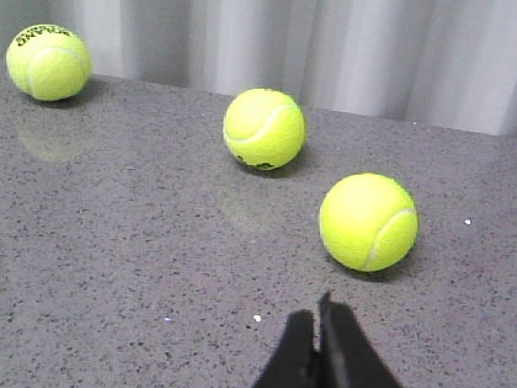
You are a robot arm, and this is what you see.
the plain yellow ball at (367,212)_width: 6.6 cm.
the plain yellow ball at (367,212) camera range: 38.8 cm.
